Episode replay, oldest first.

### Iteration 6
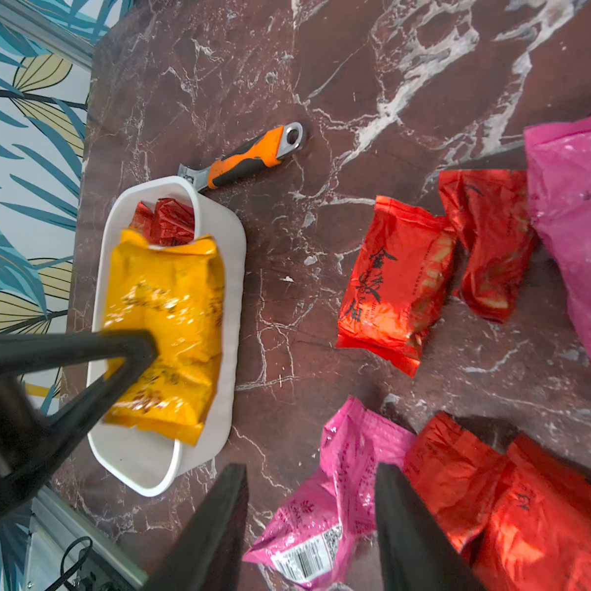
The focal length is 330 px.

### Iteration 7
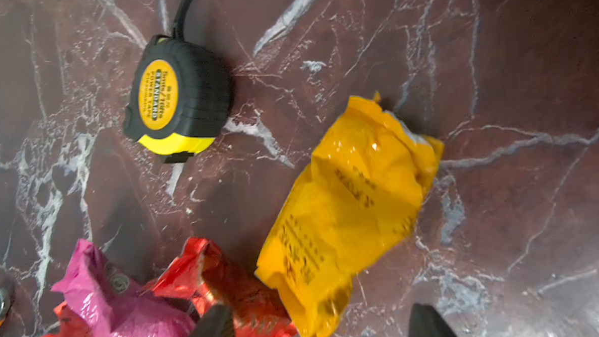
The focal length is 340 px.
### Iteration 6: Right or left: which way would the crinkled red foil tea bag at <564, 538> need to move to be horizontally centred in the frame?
left

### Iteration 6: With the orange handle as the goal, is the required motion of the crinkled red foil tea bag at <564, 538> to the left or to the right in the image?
left

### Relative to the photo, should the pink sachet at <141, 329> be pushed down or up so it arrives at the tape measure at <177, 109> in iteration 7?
up

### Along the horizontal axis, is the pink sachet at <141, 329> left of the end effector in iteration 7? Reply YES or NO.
YES

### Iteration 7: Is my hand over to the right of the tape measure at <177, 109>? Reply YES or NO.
YES

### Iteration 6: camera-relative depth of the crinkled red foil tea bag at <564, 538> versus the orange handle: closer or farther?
closer

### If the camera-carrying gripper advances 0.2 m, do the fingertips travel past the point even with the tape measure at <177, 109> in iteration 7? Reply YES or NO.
YES

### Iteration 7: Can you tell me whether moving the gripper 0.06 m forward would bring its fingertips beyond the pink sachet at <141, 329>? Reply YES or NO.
NO

